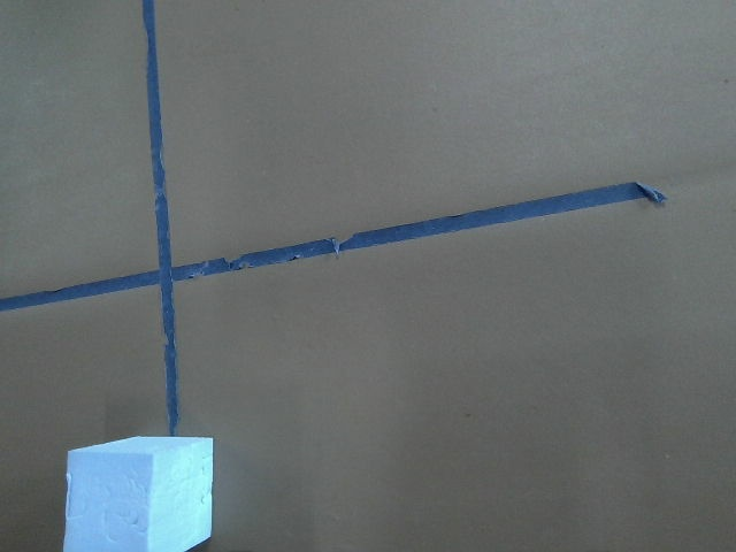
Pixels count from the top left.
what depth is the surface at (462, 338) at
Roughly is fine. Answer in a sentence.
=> Judging by eye, the surface at (462, 338) is 312 millimetres from the camera.
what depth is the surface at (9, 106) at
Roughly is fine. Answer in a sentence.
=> Judging by eye, the surface at (9, 106) is 432 millimetres from the camera.
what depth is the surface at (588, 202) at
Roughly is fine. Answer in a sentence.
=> Judging by eye, the surface at (588, 202) is 303 millimetres from the camera.
